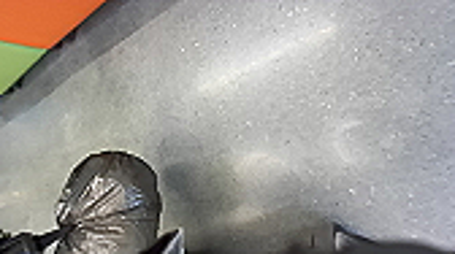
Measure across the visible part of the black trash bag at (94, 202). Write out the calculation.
True span: about 20.0 cm
Edges: (60, 202), (158, 202)
Span in pixels = 158 - 60 = 98 px
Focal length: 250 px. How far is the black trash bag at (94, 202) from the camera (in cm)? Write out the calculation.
Depth = focal length * true span / span in pixels = 250 * 20.0 / 98 = 51.0 cm
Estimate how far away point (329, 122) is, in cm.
65.3
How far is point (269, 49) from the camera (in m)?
0.723
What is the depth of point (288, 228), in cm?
71.0
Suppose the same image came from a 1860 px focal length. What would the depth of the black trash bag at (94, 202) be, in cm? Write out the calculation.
Depth = focal length * true span / span in pixels = 1860 * 20.0 / 98 = 379.6 cm
